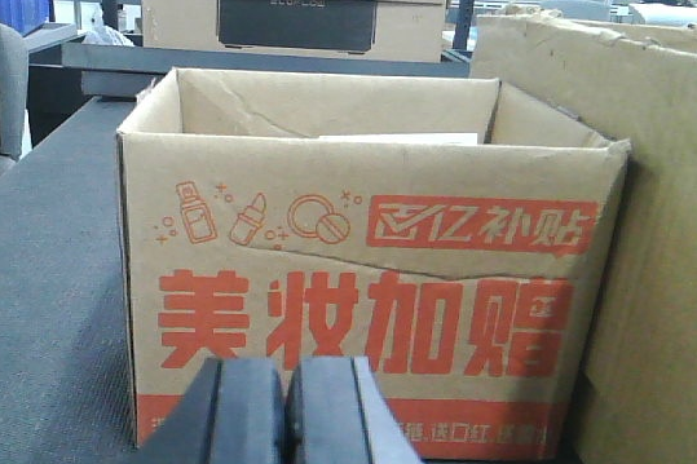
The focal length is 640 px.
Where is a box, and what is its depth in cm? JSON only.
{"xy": [441, 260], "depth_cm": 28.1}
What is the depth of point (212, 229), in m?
0.275
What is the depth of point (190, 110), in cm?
43.3
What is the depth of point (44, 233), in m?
0.548
